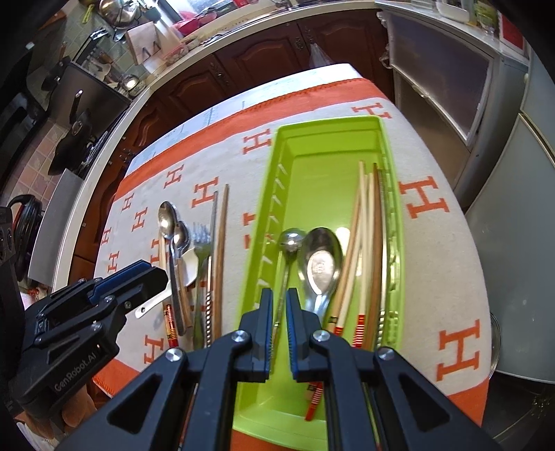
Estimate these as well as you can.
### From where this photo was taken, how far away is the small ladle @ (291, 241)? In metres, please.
I'd say 0.202 m.

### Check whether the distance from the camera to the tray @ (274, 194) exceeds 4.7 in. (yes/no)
yes

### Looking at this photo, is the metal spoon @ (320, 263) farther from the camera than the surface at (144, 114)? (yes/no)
no

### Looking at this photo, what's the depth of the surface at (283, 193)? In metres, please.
The depth is 0.223 m.

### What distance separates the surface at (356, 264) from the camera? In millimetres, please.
174 mm, roughly.

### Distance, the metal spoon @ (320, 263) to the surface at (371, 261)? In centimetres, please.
4.4 cm

